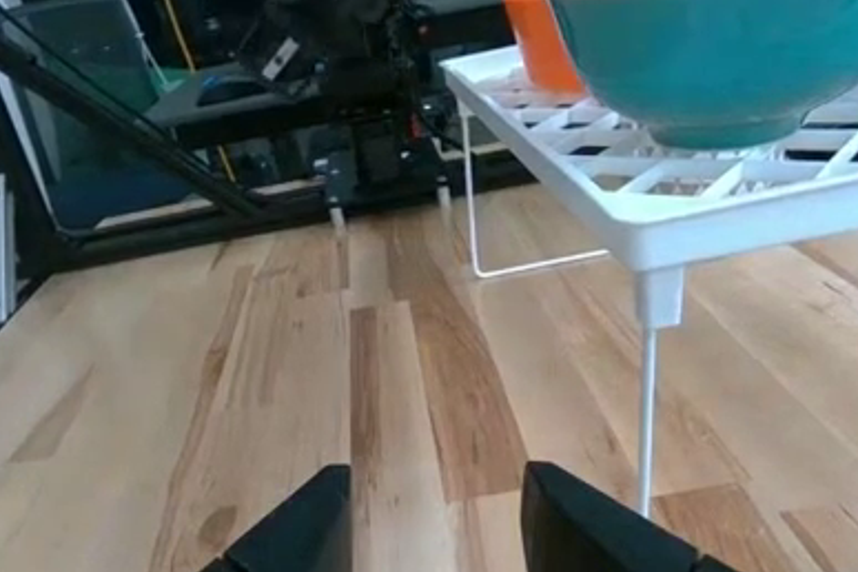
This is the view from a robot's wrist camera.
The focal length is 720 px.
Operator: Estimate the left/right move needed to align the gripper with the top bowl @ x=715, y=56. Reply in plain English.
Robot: Something like 84 mm right.
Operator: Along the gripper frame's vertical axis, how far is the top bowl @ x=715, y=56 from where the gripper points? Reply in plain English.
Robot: Moving 68 mm up aligns it.
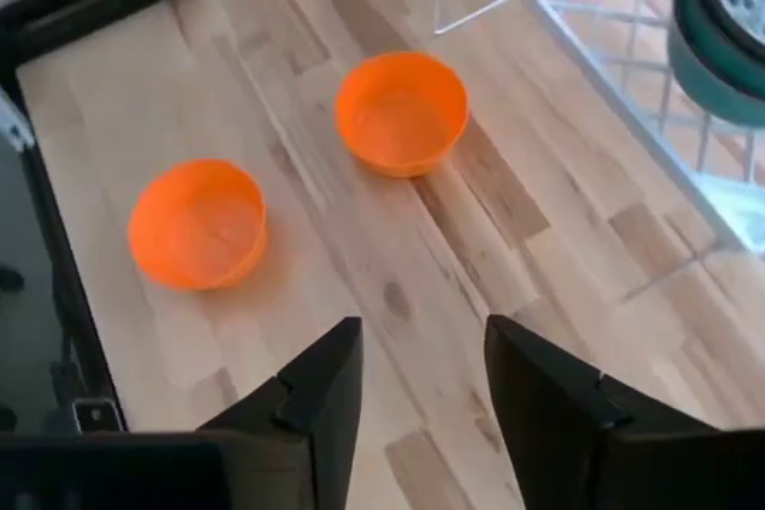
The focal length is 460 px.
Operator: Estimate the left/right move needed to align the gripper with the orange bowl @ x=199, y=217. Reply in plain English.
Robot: Something like 189 mm left.
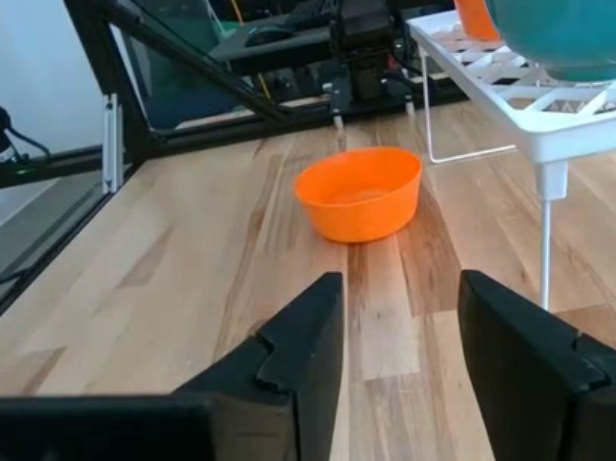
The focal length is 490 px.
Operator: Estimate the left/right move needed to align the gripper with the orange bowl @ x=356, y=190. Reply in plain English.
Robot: Something like 14 mm left.
